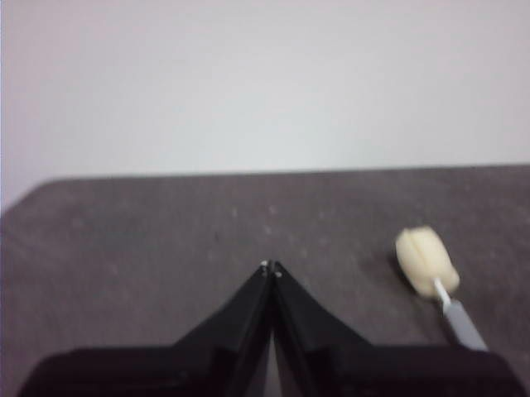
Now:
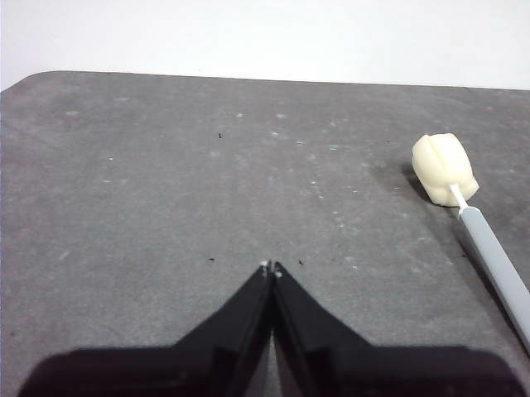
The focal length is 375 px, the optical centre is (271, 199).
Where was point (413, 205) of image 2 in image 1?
[401, 300]
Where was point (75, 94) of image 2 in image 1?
[81, 202]
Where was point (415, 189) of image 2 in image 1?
[402, 282]
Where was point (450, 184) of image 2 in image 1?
[433, 278]
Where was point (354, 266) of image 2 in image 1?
hidden
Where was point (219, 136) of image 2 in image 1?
[216, 236]
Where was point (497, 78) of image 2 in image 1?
[471, 158]
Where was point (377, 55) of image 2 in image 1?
[357, 145]
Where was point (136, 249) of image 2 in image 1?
hidden
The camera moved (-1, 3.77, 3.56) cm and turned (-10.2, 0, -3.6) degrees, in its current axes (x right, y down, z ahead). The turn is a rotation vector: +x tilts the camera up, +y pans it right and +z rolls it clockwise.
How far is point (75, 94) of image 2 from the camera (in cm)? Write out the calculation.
Same point in image 1: (81, 202)
Lens distortion: small
Corrected for the turn = (81, 202) rotated by (10.2, 0, 3.6) degrees = (80, 122)
Disparity in y = 122 - 94 = 28 px
Pixels from centre = 122 - 199 = -77 px
Depth = (focal length * move down - pixels from centre * move ahead) / disparity = (375 * 3.77 - (-77) * 3.56) / 28 = (1413.75 - (-274.12)) / 28 = 1687.87 / 28 = 60.3 cm
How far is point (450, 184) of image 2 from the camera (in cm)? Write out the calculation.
Same point in image 1: (433, 278)
Lens distortion: small
Corrected for the turn = (433, 278) rotated by (10.2, 0, 3.6) degrees = (426, 220)
Disparity in y = 220 - 184 = 36 px
Pixels from centre = 220 - 199 = 21 px
Depth = (focal length * move down - pixels from centre * move ahead) / disparity = (375 * 3.77 - 21 * 3.56) / 36 = (1413.75 - 74.76) / 36 = 1338.99 / 36 = 37.2 cm
